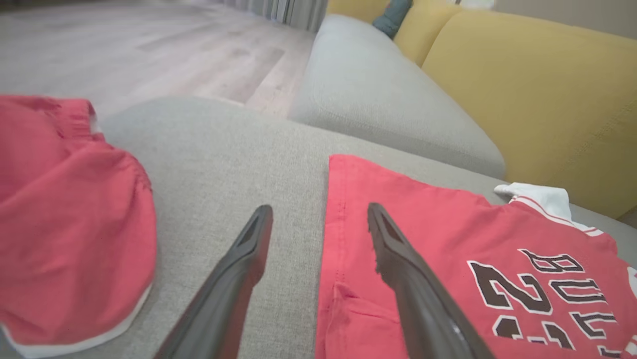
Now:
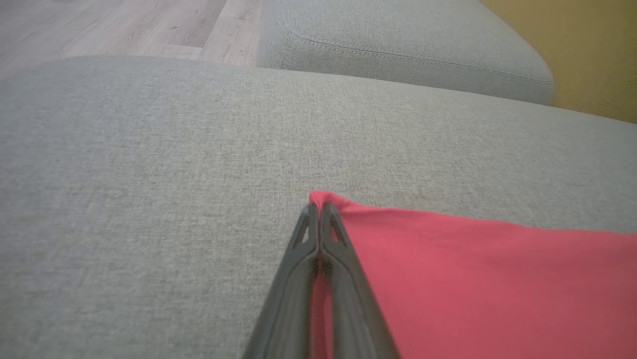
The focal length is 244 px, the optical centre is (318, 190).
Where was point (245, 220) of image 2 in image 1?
[289, 180]
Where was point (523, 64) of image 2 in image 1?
[478, 149]
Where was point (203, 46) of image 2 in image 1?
[245, 102]
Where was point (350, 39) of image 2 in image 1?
[356, 116]
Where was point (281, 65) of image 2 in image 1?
[308, 124]
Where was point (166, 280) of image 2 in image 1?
[256, 191]
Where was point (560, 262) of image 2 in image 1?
[435, 224]
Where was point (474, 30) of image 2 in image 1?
[444, 122]
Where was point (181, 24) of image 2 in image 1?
[230, 84]
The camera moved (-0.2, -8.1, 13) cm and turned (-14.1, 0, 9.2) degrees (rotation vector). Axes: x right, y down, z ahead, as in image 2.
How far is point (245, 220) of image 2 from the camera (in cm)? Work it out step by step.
Match in image 1: (289, 180)
Lens distortion: small
With the camera's turn undone = (289, 180) rotated by (14.1, 0, -9.2) degrees = (282, 123)
Parallax in y = 123 − 220 = -97 px
Pixels from centre = 123 − 190 = -67 px
Depth = (focal length × move down − pixels from centre × move ahead) / parallax = (244 × (-8.1) − (-67) × 13) / (-97) = (-1976.4 − (-871)) / (-97) = -1105.4 / (-97) = 11.4 cm
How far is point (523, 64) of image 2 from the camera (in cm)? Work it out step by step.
Match in image 1: (478, 149)
Lens distortion: too large to triangulate
Estimated depth ≈ 41.6 cm
